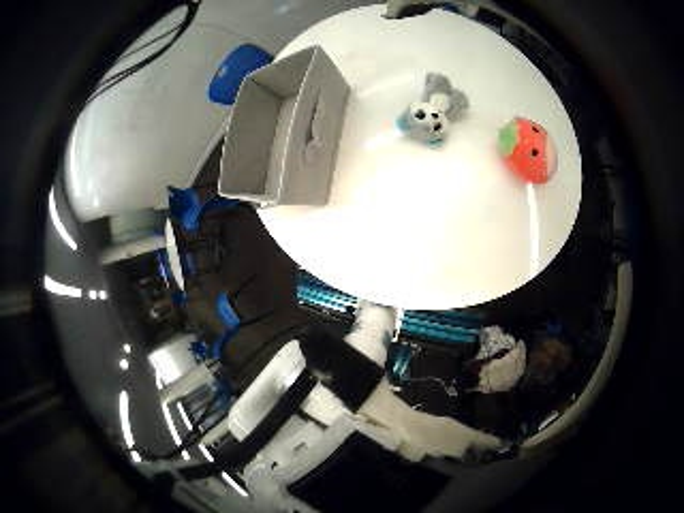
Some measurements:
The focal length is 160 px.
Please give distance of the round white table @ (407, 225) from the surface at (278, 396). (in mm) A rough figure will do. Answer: 375 millimetres
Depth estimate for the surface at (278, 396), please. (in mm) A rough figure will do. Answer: 170 millimetres
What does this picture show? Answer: A fisheye view shows a white table holding a grey open box, a small grey and white plush toy and a red strawberry-like toy, with blue chairs and robot equipment around it.
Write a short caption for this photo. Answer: Two soft toys and a grey bin on a white tabletop, seen through a fisheye lens.
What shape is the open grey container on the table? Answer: It is a rectangular box.
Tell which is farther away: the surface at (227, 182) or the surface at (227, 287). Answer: The surface at (227, 287)
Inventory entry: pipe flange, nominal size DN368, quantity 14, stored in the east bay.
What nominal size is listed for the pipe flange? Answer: DN368
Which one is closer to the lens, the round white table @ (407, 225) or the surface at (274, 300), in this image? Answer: The round white table @ (407, 225)
